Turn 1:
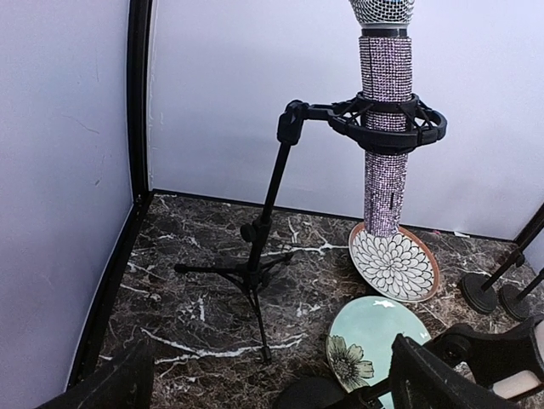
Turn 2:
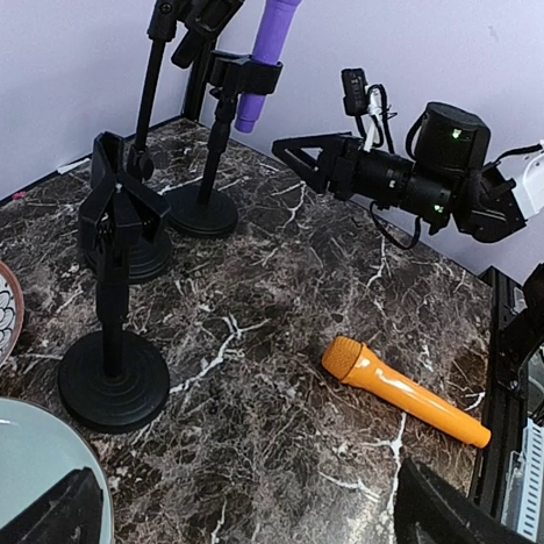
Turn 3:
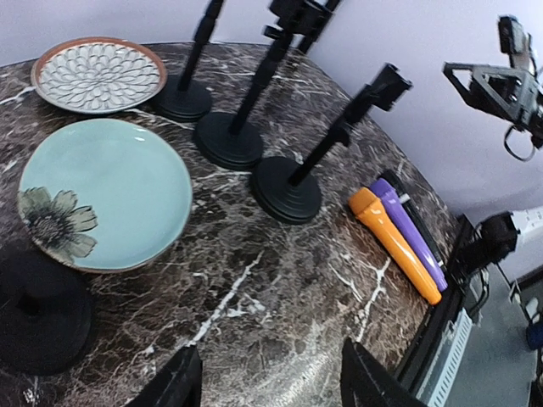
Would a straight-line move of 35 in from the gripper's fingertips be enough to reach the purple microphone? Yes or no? yes
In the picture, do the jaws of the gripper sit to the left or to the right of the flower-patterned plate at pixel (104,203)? right
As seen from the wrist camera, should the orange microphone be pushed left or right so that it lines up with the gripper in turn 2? left
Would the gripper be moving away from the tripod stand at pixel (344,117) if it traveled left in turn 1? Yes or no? yes
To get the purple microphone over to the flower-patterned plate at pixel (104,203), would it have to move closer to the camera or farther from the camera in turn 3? closer
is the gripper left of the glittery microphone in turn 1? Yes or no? yes
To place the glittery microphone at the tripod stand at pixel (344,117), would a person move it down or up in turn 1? down
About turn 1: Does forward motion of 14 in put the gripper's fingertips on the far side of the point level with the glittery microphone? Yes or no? yes
